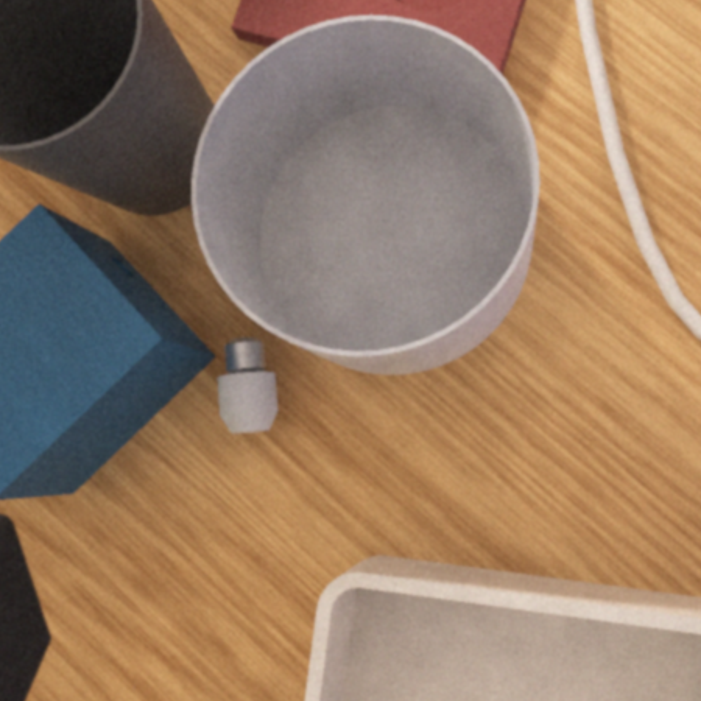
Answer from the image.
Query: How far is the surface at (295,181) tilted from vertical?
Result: roughly 90°
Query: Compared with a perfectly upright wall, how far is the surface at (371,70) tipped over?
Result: roughly 1°
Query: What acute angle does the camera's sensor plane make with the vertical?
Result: roughly 78°
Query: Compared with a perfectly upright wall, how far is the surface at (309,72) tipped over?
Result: roughly 1°
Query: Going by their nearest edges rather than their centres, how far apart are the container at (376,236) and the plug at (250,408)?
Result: roughly 10 millimetres
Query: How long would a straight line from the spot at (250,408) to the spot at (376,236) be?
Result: roughly 83 millimetres
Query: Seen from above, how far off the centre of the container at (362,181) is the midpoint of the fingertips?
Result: roughly 106 millimetres
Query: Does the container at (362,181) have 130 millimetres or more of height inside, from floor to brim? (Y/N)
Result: N
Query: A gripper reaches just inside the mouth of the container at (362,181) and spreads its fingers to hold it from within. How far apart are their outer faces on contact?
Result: roughly 108 millimetres
